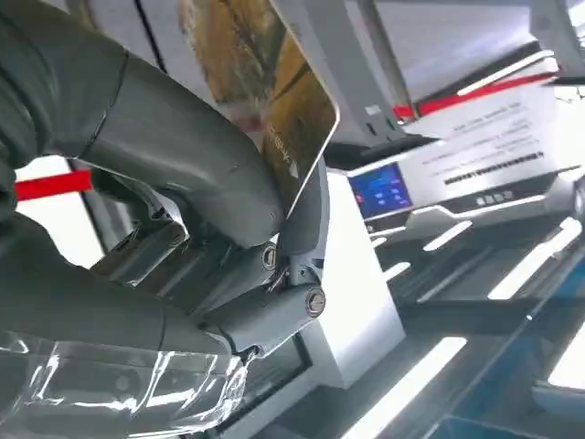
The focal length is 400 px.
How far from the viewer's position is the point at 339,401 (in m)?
3.46

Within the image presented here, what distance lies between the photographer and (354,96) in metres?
1.31

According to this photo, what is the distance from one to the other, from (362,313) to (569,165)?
484.1cm

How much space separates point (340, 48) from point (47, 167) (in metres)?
2.40

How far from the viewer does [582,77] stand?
105.32 inches

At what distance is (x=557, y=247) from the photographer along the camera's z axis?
14.185 ft

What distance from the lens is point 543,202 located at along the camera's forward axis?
6655 mm

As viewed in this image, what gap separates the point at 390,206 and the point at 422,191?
0.87 m

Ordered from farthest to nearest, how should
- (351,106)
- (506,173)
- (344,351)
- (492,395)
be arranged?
(506,173)
(344,351)
(492,395)
(351,106)

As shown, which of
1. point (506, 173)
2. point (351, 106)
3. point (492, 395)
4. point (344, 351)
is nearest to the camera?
point (351, 106)

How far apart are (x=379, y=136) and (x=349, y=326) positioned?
106.94 inches

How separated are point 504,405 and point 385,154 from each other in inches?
82.93

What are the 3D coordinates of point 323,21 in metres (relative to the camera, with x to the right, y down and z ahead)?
(0.101, -0.658, 1.313)

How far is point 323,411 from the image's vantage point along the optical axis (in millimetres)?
3399

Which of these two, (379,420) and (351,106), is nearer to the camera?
(351,106)

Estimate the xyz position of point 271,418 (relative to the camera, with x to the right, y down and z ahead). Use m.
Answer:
(-0.185, 1.787, 3.521)

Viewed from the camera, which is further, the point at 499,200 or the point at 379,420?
the point at 499,200

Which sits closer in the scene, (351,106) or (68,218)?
(351,106)

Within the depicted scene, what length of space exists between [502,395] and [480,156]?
5600mm

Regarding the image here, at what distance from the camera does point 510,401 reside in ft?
8.14

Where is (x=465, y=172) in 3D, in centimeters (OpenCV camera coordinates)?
(327.9, -89.2, 748.4)

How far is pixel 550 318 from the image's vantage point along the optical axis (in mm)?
3192

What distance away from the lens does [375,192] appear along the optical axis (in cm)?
907.2
